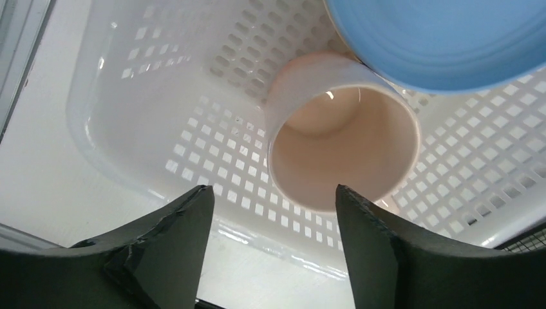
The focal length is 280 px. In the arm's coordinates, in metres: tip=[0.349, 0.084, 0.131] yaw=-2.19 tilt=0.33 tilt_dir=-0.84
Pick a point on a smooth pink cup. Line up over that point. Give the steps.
Smooth pink cup: pixel (341, 151)
Where the gripper would land: (273, 176)
Offset right in the picture ≈ 0.060 m
Offset up in the picture ≈ -0.020 m (measured in the arm's xy plane; from this camera angle, the point appears above the landing spot)
Picture right, in the arm's axes = (cos(yaw), sin(yaw)) = (cos(-2.19), sin(-2.19)) = (-0.580, -0.814)
Picture up, in the arm's axes = (-sin(yaw), cos(yaw)) = (0.814, -0.580)
Move = offset right × picture right + offset up × picture up = 0.060 × (-0.580, -0.814) + (-0.020) × (0.814, -0.580) = (-0.051, -0.037) m
Goal = tip + move = (0.349, 0.084) + (-0.051, -0.037) = (0.298, 0.047) m
Length of the move = √((-0.051)² + (-0.037)²) = 0.063 m
Lined up to begin with (within 0.02 m)? 0.063 ≥ 0.02, so no
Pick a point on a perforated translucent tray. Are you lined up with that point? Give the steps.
Perforated translucent tray: pixel (161, 97)
Where the gripper would land: (273, 176)
Offset right in the picture ≈ -0.068 m
Offset up in the picture ≈ 0.034 m
Picture right, in the arm's axes = (cos(yaw), sin(yaw)) = (cos(-2.19), sin(-2.19)) = (-0.580, -0.814)
Picture up, in the arm's axes = (-sin(yaw), cos(yaw)) = (0.814, -0.580)
Move = offset right × picture right + offset up × picture up = -0.068 × (-0.580, -0.814) + 0.034 × (0.814, -0.580) = (0.067, 0.036) m
Goal = tip + move = (0.349, 0.084) + (0.067, 0.036) = (0.416, 0.120) m
Length of the move = √(0.067² + 0.036²) = 0.076 m
Lined up (within 0.02 m)? 0.076 ≥ 0.02, so no
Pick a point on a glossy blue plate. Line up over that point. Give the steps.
Glossy blue plate: pixel (444, 38)
Where the gripper would land: (273, 176)
Offset right in the picture ≈ 0.130 m
Offset up in the picture ≈ 0.063 m
Picture right, in the arm's axes = (cos(yaw), sin(yaw)) = (cos(-2.19), sin(-2.19)) = (-0.580, -0.814)
Picture up, in the arm's axes = (-sin(yaw), cos(yaw)) = (0.814, -0.580)
Move = offset right × picture right + offset up × picture up = 0.130 × (-0.580, -0.814) + 0.063 × (0.814, -0.580) = (-0.024, -0.142) m
Goal = tip + move = (0.349, 0.084) + (-0.024, -0.142) = (0.325, -0.058) m
Length of the move = √((-0.024)² + (-0.142)²) = 0.144 m
Lined up to begin with (within 0.02 m)? 0.144 ≥ 0.02, so no
